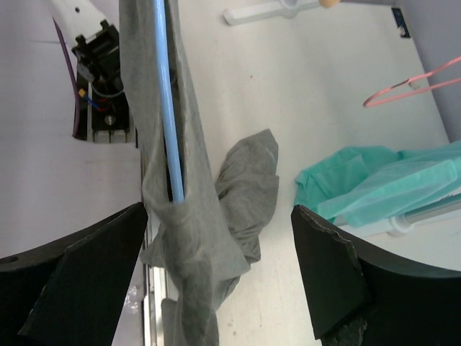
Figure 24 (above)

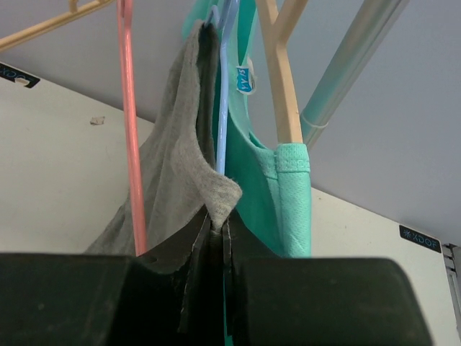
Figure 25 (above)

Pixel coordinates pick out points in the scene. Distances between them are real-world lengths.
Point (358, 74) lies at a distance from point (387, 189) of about 19.8 in.
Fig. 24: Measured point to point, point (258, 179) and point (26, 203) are 16.1 in apart.
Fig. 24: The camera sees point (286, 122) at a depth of 24.7 in.
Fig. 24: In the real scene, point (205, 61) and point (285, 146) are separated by 10.4 in, point to point.
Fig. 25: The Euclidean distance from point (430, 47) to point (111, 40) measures 19.4 in.
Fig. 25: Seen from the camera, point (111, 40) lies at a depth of 19.3 in.
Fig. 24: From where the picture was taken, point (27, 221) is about 18.8 in away.
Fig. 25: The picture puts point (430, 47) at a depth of 14.4 in.
